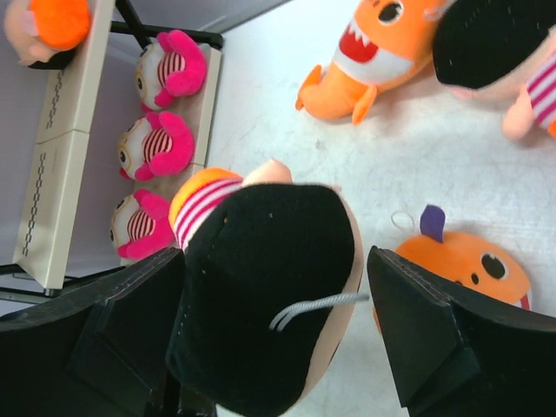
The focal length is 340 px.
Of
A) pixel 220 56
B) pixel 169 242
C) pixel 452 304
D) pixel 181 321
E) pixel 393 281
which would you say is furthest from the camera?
pixel 220 56

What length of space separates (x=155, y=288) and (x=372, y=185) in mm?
342

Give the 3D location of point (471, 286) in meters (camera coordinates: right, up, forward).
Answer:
(0.149, -0.060, 0.258)

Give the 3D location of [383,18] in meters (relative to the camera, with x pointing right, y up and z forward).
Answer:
(0.104, 0.183, 0.328)

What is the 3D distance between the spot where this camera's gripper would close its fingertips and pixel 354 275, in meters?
0.039

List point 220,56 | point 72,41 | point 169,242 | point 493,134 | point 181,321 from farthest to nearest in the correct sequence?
point 220,56 → point 169,242 → point 72,41 → point 493,134 → point 181,321

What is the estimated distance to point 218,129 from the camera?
0.647 meters

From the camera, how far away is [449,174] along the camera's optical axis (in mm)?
357

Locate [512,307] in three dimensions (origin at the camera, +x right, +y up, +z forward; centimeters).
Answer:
(5.5, -2.4, 7.9)

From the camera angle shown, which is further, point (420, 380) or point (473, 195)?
point (473, 195)

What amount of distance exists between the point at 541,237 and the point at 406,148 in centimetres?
15.8

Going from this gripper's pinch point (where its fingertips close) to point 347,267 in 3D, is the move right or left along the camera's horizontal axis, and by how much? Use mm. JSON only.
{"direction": "right", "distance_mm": 34}

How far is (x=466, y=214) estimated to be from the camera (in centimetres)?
34.1

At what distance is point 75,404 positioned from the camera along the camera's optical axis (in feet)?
0.238

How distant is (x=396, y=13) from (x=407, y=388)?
13.04 inches

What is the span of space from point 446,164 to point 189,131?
44.1 cm

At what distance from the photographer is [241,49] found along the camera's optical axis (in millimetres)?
637

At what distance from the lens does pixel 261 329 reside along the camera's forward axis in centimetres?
14.0

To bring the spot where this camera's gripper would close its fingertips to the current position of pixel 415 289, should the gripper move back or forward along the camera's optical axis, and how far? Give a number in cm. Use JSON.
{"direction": "back", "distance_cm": 5.2}

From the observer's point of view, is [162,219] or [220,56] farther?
[220,56]

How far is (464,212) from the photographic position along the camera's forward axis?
34.2cm

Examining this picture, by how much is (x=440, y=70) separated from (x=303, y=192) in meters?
0.258

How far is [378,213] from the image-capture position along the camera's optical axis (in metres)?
0.404

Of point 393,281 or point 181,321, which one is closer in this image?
point 393,281

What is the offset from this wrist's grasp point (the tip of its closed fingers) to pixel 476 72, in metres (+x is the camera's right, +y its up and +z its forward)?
(0.177, 0.136, 0.145)

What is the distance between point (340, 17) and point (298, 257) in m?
0.461

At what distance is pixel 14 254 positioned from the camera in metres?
0.634
